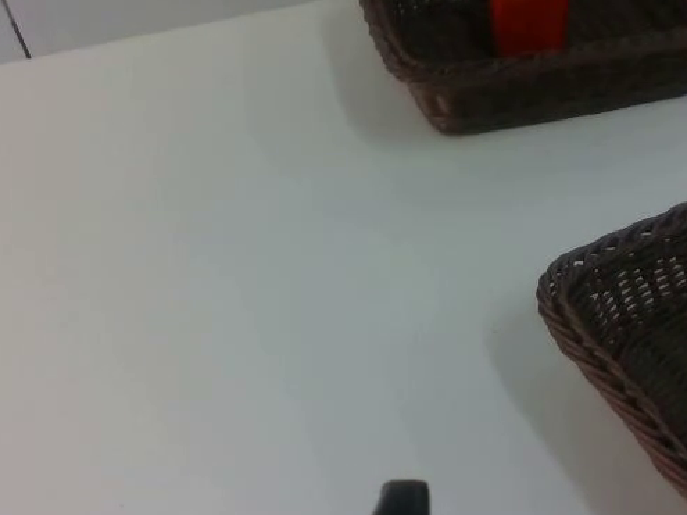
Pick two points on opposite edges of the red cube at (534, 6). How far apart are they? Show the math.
Real size ≈ 5.5 cm
Edges: (492, 10), (568, 4)
Size in pixels = √((568 − 492)² + (10 − 4)²) = 76 px
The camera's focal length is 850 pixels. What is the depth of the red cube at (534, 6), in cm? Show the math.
Distance = focal length × real size / size in pixels = 850 × 5.5 / 76 = 61.5 cm
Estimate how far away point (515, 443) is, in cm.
45.3
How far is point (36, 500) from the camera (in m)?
0.441
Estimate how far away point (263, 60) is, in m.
0.691
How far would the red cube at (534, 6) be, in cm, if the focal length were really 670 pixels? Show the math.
Distance = focal length × real size / size in pixels = 670 × 5.5 / 76 = 48.5 cm
